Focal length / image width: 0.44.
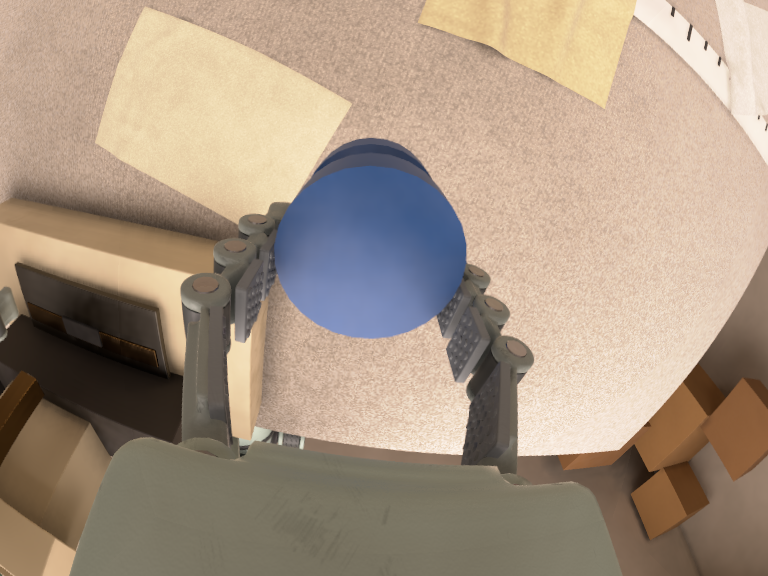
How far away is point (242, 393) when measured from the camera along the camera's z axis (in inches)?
15.36

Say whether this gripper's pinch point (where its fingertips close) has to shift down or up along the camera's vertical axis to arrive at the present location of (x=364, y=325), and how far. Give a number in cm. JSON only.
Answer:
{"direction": "down", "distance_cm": 2.8}

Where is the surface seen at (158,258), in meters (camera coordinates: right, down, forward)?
(-0.238, -0.031, 0.302)

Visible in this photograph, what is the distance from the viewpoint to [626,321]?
45.9 centimetres

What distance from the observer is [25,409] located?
19.7 centimetres

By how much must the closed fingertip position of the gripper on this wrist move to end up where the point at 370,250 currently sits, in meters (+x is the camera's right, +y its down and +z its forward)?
(0.004, 0.000, -0.031)

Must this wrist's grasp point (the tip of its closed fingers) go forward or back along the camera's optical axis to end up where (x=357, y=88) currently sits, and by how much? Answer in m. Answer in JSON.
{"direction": "forward", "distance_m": 0.141}

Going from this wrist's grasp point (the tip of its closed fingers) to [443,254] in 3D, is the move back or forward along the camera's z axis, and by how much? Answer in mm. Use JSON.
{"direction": "back", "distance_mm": 30}

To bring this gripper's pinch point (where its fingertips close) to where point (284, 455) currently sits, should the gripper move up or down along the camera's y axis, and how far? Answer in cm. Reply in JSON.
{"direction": "down", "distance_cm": 3.8}

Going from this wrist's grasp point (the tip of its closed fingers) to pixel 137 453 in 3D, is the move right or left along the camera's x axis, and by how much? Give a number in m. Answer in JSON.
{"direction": "left", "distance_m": 0.024}

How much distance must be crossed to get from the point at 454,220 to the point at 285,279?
65mm

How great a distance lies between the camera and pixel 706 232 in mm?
374

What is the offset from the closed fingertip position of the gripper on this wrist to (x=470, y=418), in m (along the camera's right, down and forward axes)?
(0.036, 0.054, -0.050)

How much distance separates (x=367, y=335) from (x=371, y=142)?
9.1cm

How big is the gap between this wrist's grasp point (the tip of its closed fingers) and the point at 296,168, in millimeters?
227

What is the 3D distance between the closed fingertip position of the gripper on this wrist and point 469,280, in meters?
0.047

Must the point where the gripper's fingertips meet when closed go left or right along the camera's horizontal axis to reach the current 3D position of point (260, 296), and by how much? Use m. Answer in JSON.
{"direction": "left", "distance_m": 0.033}

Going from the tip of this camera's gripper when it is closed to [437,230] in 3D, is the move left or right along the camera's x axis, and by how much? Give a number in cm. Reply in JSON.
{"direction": "right", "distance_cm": 2.7}

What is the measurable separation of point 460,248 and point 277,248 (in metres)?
0.065

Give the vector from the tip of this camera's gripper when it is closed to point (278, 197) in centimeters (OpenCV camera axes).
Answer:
(-10.5, -8.5, 19.6)
